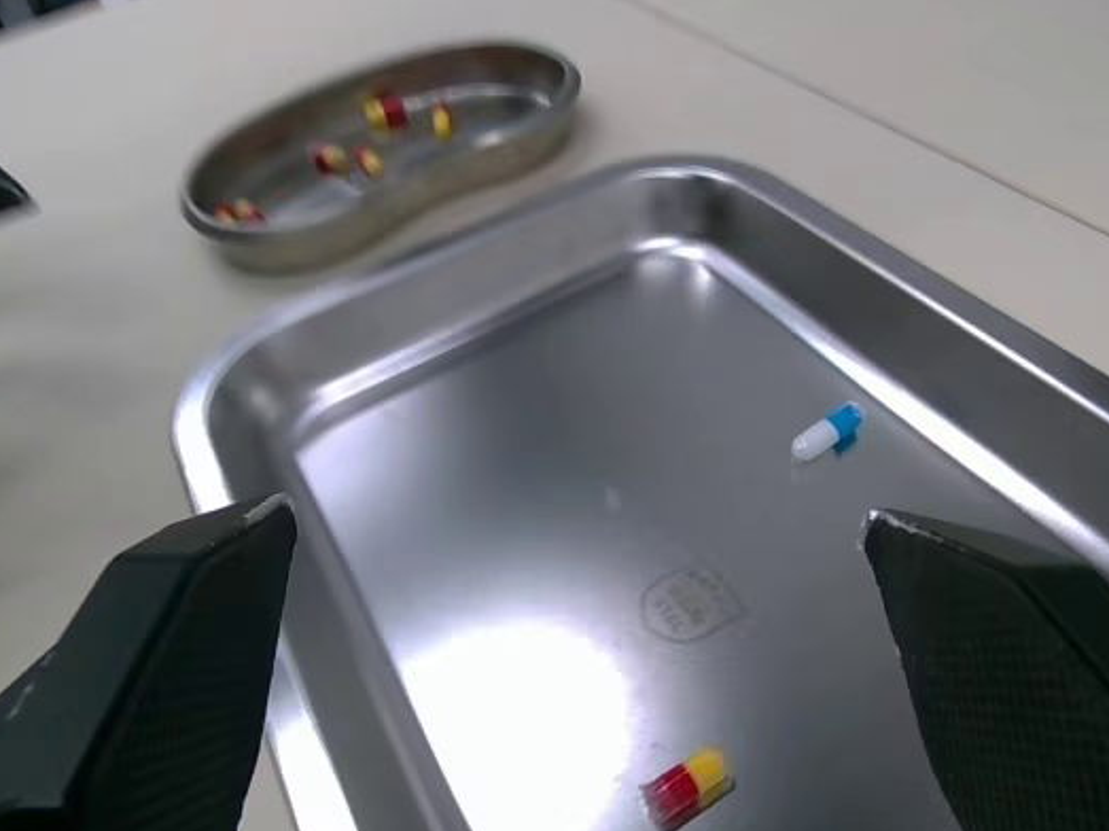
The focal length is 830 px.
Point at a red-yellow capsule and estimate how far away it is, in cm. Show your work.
Location: (700, 781)
Edge pixels: (649, 813), (727, 765)
Span in the image = sqrt((727 - 649)**2 + (813 - 765)**2) = 92 px
Real span ~ 2.0 cm
Depth = focal length * real span / span in the image = 830 * 2.0 / 92 = 18.0 cm
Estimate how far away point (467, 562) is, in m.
0.229
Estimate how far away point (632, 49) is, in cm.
43.3
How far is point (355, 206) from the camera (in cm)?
32.2
